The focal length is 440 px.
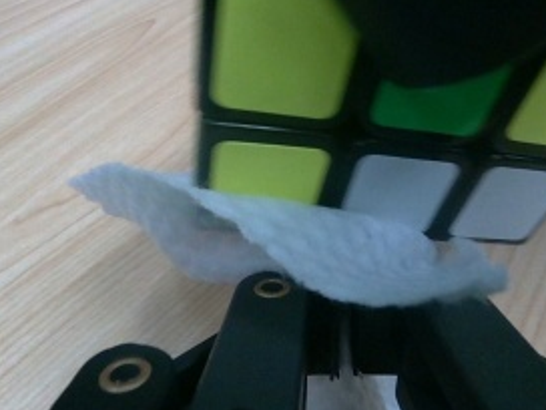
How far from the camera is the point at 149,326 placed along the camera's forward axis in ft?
0.448

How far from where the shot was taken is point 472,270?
0.070 metres

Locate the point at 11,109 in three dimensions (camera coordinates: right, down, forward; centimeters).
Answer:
(-11.8, -4.3, 20.2)

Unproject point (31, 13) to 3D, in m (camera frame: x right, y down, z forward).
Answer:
(-0.137, -0.109, 0.252)

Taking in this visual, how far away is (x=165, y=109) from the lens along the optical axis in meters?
0.197

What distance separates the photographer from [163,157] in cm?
17.9

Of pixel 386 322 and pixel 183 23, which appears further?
pixel 183 23

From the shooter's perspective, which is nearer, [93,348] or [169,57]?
[93,348]

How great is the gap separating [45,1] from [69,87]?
8.9 cm

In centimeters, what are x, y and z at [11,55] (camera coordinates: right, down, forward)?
(-13.4, -7.6, 22.8)

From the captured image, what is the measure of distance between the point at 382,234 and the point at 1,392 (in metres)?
0.122

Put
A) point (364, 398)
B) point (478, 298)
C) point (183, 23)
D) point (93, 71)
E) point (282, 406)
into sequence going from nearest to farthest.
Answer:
1. point (282, 406)
2. point (478, 298)
3. point (364, 398)
4. point (93, 71)
5. point (183, 23)

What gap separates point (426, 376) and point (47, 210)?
14.9 centimetres

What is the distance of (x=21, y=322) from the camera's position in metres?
0.140

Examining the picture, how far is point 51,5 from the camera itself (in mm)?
256

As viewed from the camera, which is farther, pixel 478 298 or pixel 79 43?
pixel 79 43

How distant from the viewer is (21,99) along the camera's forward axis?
0.674ft

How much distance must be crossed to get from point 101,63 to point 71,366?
15.0cm

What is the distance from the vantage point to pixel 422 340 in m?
0.065

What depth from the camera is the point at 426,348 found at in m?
0.063

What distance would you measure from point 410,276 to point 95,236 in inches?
4.85

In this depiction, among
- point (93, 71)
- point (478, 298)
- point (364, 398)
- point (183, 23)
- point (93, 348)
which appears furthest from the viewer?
point (183, 23)
